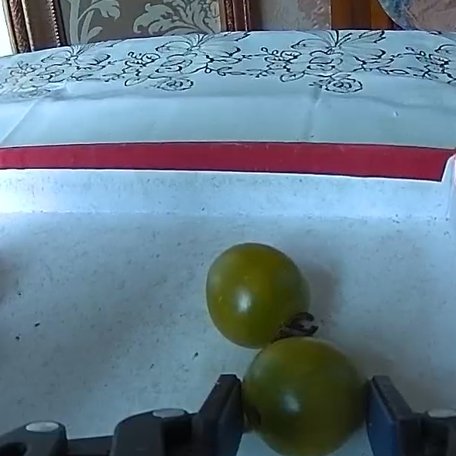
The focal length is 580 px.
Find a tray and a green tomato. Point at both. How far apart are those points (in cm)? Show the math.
Tray: at (88, 248), depth ≈ 24.2 cm
Green tomato: at (303, 394), depth ≈ 12.7 cm
Difference across the image ≈ 10.0 cm
Depth difference = 24.2 − 12.7 = 11.5 cm
Straight-line distance = √(difference across the image² + depth difference²) = √(10.0² + 11.5²) = 15.2 cm
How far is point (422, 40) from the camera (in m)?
0.48
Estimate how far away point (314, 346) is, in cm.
13.7
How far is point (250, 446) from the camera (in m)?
0.16
